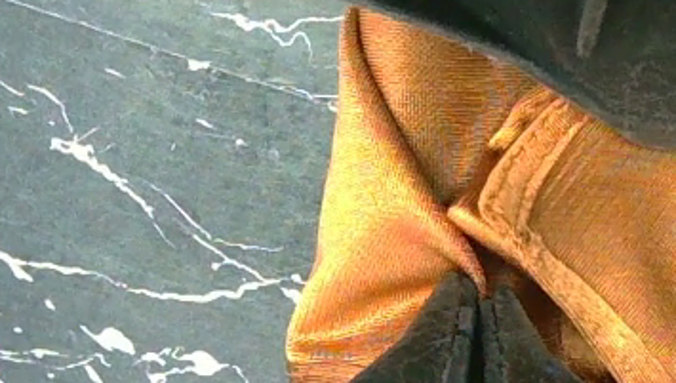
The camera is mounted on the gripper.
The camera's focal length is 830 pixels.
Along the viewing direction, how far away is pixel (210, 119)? The camera is 18.6 cm from pixel (210, 119).
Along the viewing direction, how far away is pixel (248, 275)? The camera is 19.2 cm from pixel (248, 275).
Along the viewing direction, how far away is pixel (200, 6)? The camera is 18.0 cm from pixel (200, 6).
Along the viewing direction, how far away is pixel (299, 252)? The camera is 18.7 cm from pixel (299, 252).
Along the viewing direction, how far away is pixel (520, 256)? The camera is 14.6 cm from pixel (520, 256).
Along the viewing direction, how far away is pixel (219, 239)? The camera is 19.2 cm from pixel (219, 239).
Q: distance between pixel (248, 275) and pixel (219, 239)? My estimate is 1.0 cm.
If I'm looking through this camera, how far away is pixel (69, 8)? Maybe 18.9 cm.
